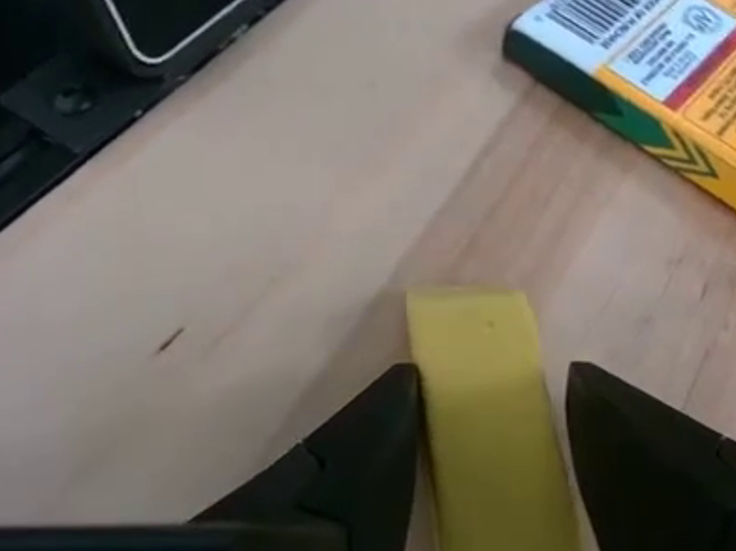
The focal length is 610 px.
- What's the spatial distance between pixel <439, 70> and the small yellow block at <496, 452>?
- 93 millimeters
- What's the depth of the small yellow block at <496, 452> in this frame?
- 98 millimeters
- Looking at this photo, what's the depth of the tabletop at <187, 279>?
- 124 millimeters
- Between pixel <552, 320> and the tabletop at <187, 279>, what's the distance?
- 71 millimeters
